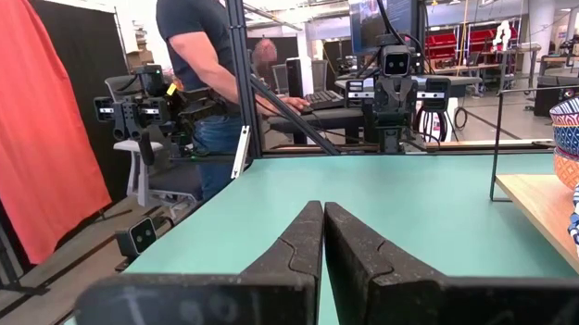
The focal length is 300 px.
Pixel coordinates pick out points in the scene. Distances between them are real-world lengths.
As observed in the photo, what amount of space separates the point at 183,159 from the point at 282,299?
3.205ft

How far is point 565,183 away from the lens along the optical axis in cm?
39.4

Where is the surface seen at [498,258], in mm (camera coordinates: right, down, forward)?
(258, 119, 365)

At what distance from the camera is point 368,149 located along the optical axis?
2.652 feet

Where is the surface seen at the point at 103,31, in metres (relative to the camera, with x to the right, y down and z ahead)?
(-1.567, -1.099, 2.557)

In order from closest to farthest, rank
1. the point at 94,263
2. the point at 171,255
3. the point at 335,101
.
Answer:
1. the point at 171,255
2. the point at 335,101
3. the point at 94,263

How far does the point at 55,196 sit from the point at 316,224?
267.1 cm

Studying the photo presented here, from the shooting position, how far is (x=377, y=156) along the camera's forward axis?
0.758 m

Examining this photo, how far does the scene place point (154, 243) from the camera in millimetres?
491

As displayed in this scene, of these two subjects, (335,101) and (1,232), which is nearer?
(335,101)

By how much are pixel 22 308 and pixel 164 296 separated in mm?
2554

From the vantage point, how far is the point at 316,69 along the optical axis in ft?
7.040

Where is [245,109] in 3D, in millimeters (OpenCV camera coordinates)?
(-116, -141, 815)

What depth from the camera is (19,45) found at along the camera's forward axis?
188.5cm

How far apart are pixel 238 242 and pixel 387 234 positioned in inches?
8.89

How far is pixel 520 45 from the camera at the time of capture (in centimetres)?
424.8

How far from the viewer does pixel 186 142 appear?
0.963 m

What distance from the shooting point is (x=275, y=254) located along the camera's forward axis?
0.068 metres

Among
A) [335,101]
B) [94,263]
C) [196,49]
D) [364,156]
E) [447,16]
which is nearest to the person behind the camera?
[364,156]

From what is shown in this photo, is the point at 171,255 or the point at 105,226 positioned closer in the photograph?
the point at 171,255

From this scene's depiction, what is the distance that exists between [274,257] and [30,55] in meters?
2.601

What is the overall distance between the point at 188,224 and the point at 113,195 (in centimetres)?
259.6

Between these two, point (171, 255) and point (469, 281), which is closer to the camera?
point (469, 281)
